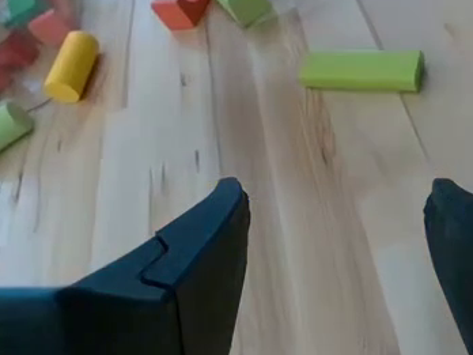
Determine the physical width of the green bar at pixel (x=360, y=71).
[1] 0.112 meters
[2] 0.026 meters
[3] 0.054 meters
2
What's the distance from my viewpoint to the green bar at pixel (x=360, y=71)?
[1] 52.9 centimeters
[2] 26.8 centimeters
2
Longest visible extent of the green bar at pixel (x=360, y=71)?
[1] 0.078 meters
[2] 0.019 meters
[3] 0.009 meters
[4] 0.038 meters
1
